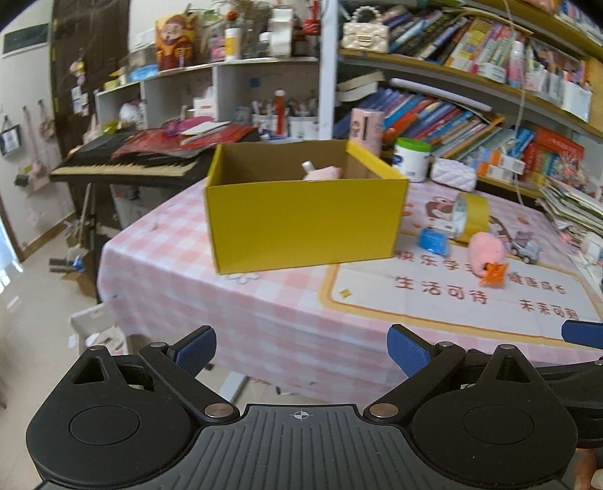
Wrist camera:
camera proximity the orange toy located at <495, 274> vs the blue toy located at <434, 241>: the orange toy
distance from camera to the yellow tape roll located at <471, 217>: 38.4 cm
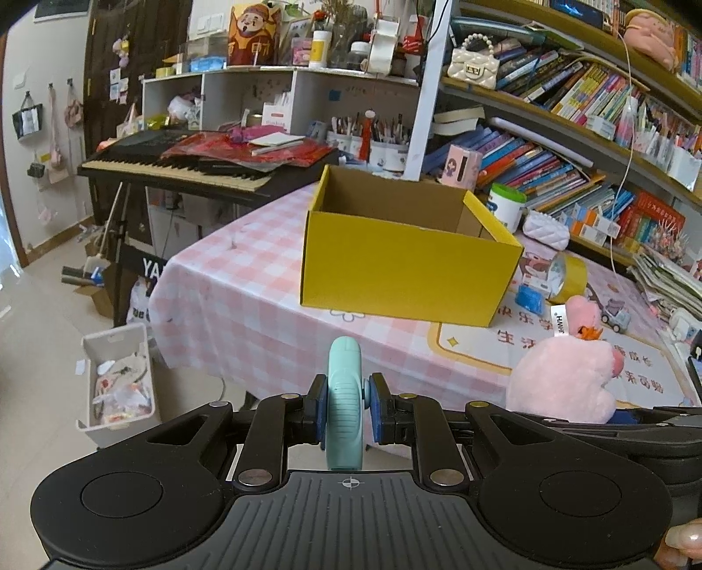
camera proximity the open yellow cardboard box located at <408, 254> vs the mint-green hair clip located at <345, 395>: the mint-green hair clip
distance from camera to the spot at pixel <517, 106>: 66.8 cm
